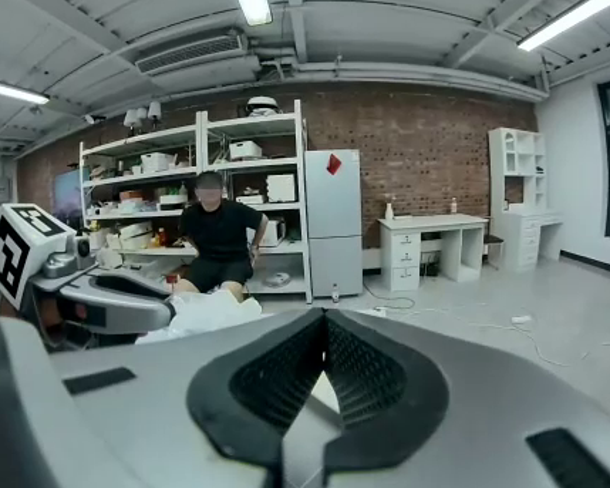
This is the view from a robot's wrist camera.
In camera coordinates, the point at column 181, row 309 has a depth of 18.1 cm.
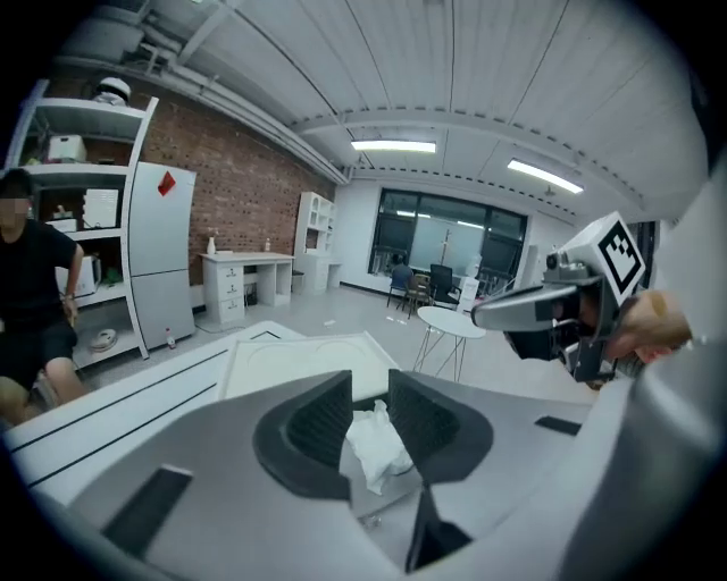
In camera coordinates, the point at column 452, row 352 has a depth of 200.3 cm.
